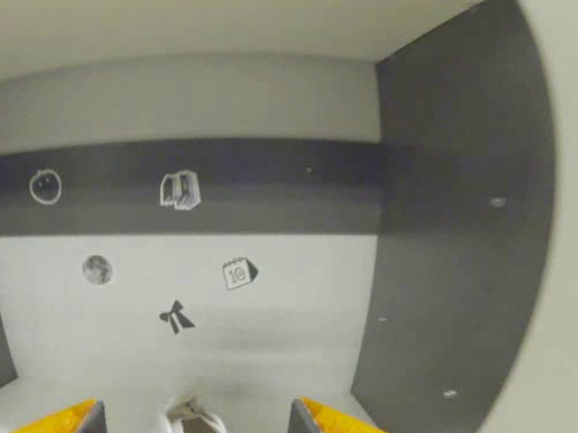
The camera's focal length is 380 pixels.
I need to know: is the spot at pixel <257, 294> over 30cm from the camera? Yes
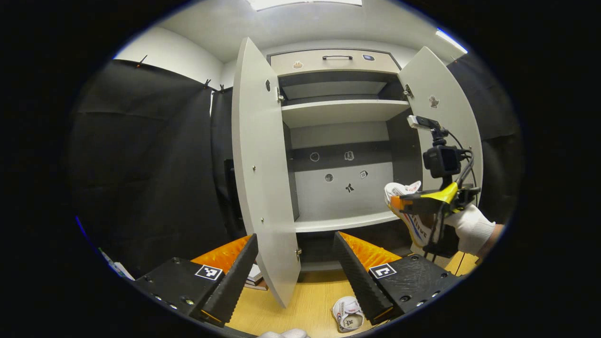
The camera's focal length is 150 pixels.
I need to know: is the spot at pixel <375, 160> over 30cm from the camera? Yes
